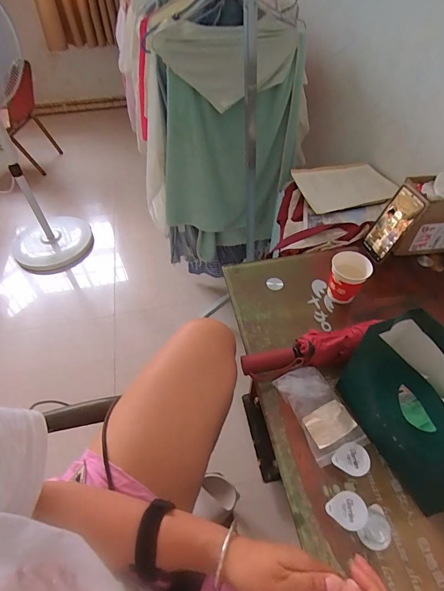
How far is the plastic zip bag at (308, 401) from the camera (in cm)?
53.4
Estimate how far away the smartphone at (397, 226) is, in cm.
73.3
